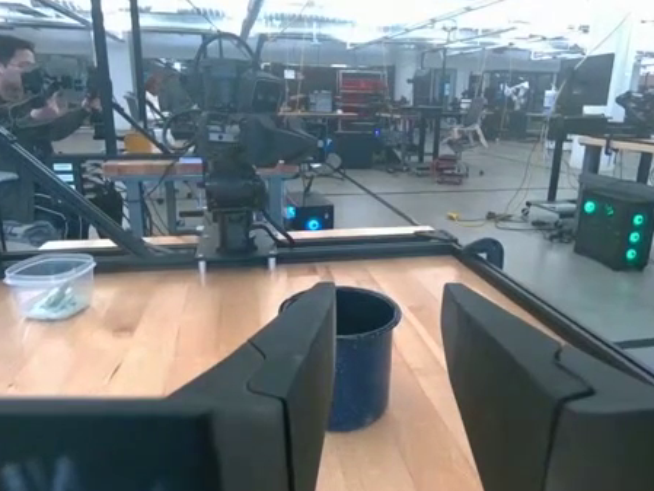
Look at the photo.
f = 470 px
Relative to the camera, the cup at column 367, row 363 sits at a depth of 37 cm.
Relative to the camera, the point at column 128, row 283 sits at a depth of 69 cm.
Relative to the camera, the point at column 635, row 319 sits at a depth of 261 cm.
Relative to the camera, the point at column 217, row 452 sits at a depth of 4 cm.
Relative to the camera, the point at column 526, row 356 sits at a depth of 7 cm.
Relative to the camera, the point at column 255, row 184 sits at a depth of 73 cm.
